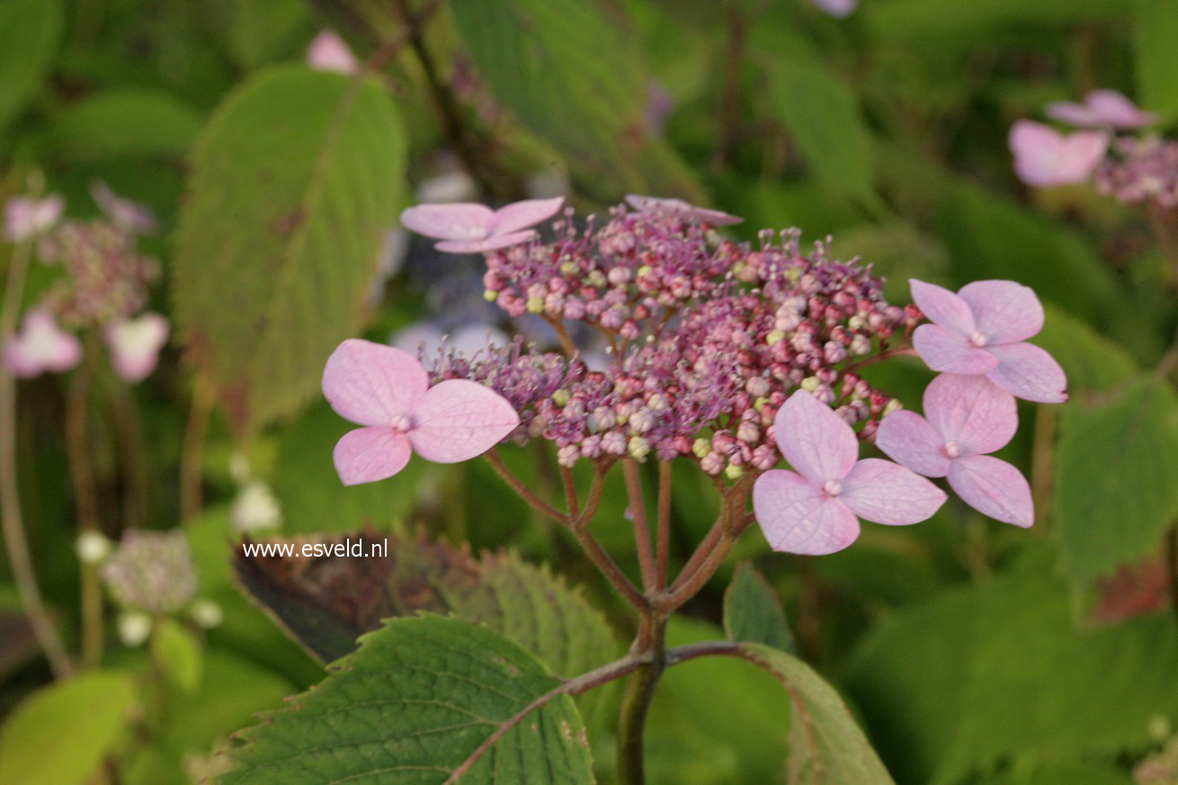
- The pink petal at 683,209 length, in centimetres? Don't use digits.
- two centimetres
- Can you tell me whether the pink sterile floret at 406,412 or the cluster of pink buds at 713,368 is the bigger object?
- the cluster of pink buds
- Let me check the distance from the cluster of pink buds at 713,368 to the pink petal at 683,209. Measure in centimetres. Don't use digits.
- three centimetres
